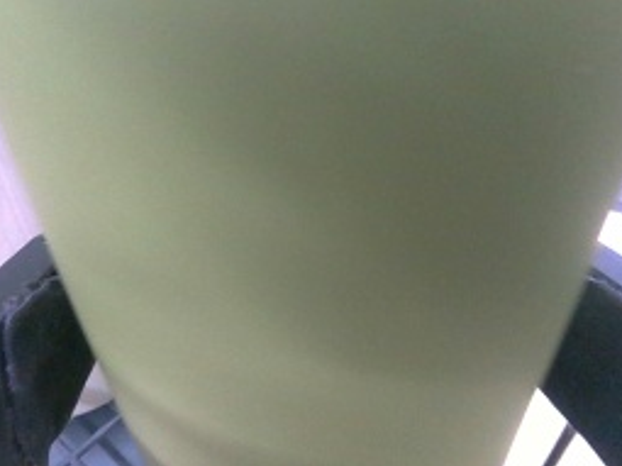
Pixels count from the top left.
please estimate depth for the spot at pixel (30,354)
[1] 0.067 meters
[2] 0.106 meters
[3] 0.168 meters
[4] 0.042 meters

1

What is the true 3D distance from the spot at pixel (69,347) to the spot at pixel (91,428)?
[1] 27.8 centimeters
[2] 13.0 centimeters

2

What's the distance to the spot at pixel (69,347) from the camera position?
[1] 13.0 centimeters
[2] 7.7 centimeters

2

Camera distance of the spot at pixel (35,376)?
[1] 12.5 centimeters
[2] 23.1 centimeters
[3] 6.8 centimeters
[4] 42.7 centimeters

3

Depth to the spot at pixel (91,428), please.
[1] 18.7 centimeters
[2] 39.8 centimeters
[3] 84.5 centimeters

1

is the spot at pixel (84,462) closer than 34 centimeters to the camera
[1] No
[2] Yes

2

